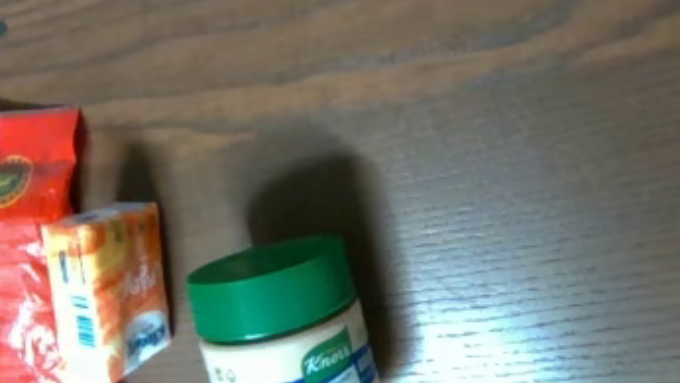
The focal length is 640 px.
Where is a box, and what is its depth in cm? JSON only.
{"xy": [103, 242], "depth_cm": 27.5}
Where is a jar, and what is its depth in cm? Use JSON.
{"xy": [274, 299], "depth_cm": 23.1}
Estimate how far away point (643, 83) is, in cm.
23.8
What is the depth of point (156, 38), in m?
0.291
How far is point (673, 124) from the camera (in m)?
0.238
